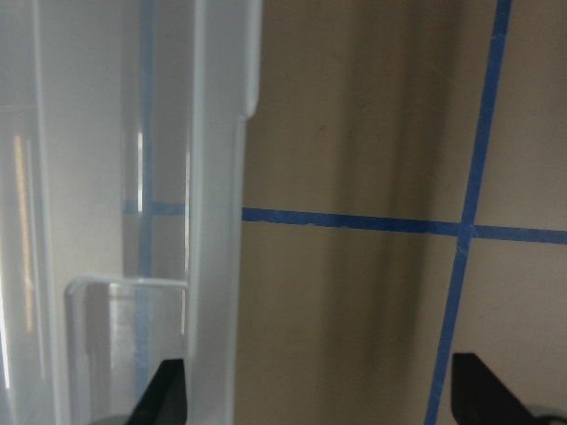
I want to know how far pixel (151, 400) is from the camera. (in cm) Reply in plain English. The estimated depth of pixel (151, 400) from the camera is 11.8 centimeters.
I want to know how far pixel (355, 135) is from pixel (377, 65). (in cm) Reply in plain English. Between pixel (355, 135) and pixel (377, 65), the distance is 4.9 centimeters.
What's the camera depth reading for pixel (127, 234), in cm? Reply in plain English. The z-distance from the camera to pixel (127, 234) is 32.2 centimeters.
